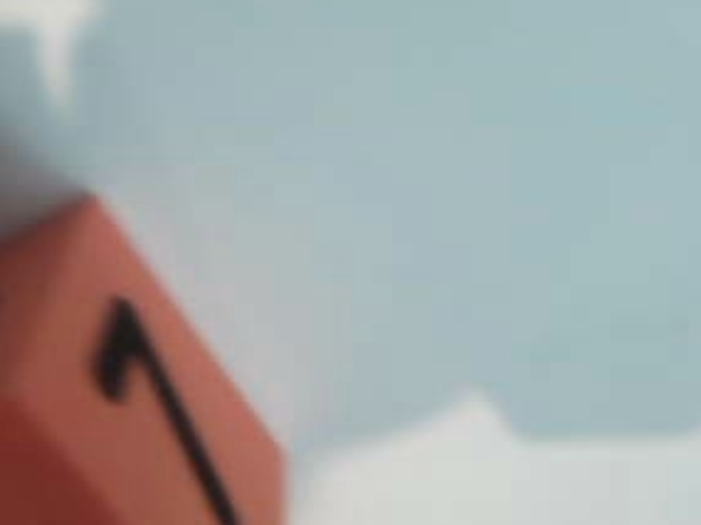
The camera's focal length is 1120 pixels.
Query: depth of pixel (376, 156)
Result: 0.151 meters
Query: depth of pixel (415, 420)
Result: 0.169 meters
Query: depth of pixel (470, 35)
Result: 0.144 meters
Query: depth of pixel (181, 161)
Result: 0.149 meters
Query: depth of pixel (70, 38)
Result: 0.141 meters
